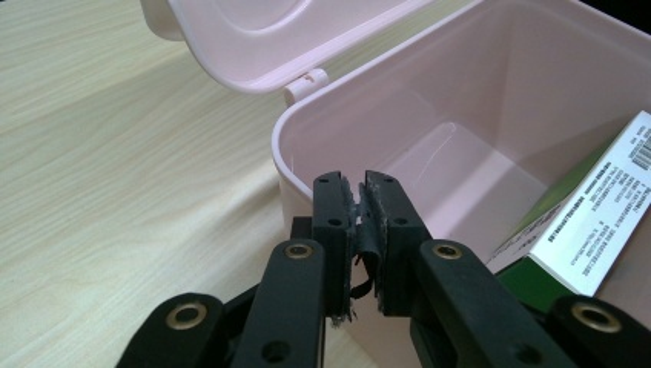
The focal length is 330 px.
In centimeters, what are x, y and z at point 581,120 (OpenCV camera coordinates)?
(18.0, -4.5, 23.3)

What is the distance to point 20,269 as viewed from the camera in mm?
215

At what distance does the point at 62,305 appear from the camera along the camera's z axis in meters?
0.206

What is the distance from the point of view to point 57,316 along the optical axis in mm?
202

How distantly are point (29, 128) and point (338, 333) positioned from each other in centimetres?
29.7

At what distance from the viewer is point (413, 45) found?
169 mm

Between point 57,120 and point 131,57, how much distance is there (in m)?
0.093

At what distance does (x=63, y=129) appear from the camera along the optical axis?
0.907 feet

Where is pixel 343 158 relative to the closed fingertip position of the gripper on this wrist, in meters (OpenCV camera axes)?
(0.001, -0.022, 0.082)

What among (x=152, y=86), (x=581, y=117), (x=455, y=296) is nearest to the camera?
(x=455, y=296)

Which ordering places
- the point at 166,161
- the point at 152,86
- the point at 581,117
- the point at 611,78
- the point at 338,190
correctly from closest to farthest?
the point at 338,190
the point at 611,78
the point at 581,117
the point at 166,161
the point at 152,86

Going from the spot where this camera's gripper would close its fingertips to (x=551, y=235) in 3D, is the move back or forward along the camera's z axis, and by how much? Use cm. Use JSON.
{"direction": "forward", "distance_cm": 3.7}

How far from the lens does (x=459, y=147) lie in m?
0.298

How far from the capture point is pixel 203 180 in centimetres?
26.1

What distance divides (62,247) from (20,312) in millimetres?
42

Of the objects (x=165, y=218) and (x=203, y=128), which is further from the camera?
(x=203, y=128)

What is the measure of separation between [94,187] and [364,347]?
22.6 centimetres

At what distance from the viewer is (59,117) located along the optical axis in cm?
28.3

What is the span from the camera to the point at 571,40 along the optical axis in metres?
0.212

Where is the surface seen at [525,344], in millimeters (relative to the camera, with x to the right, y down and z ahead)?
(29, 24, 49)

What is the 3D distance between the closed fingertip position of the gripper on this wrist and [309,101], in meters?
0.042

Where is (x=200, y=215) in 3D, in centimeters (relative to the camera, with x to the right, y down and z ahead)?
(-9.2, 2.3, 24.5)

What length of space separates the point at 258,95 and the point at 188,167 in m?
0.098

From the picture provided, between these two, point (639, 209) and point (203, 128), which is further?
point (203, 128)

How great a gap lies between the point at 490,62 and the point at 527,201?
11.6cm

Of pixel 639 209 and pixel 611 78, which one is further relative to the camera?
pixel 611 78

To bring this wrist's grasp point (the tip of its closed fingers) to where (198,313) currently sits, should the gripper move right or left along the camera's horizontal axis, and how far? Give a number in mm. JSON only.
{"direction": "left", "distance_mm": 32}
